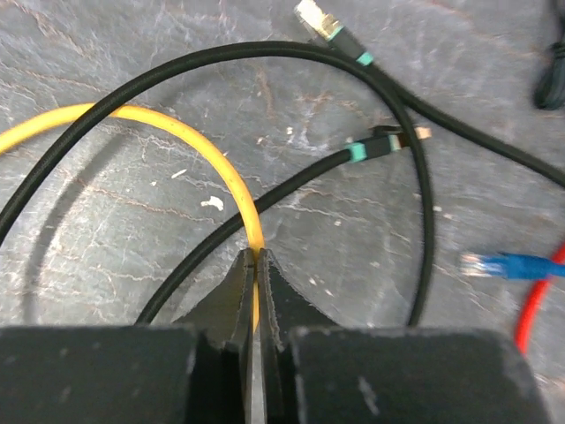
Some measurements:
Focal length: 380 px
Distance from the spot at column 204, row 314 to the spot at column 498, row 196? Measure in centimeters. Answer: 19.1
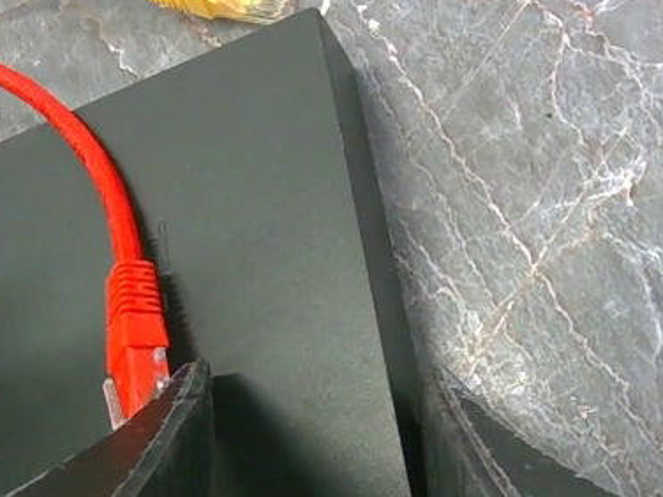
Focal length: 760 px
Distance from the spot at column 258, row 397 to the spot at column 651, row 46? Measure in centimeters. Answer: 11.4
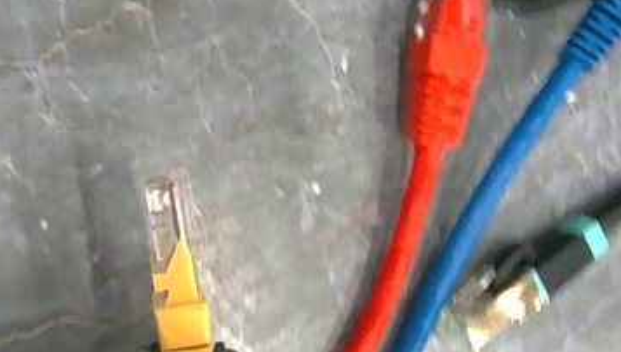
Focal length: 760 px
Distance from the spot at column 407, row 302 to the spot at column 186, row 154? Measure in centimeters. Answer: 6.1
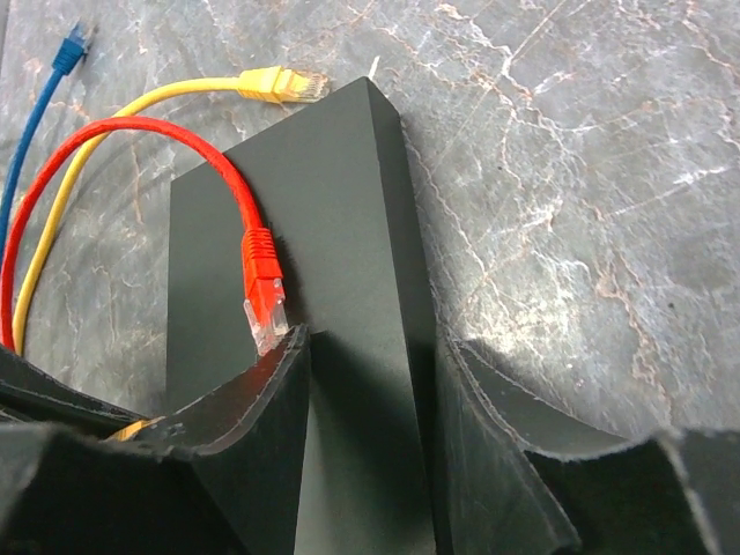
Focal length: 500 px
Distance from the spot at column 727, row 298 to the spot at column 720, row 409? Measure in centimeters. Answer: 2.7
